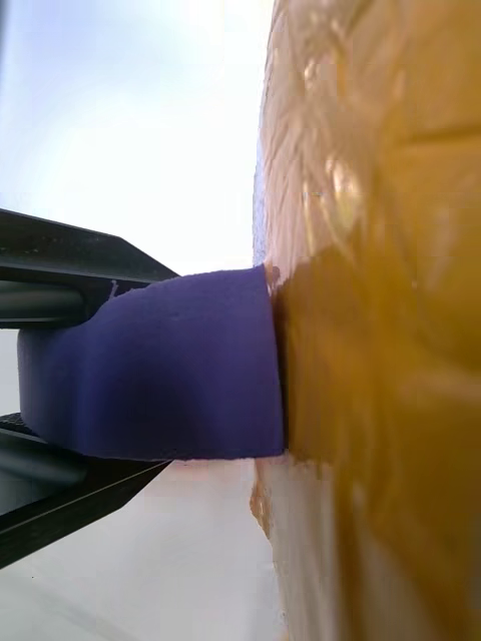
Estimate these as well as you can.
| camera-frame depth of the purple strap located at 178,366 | 5.8 centimetres |
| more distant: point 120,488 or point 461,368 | Point 120,488 |
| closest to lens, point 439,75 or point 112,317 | Point 439,75 |
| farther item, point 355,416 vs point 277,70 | Point 277,70 |
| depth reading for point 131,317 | 6.1 centimetres |
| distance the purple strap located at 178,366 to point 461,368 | 3.8 centimetres |
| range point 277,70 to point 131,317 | 5.7 centimetres |
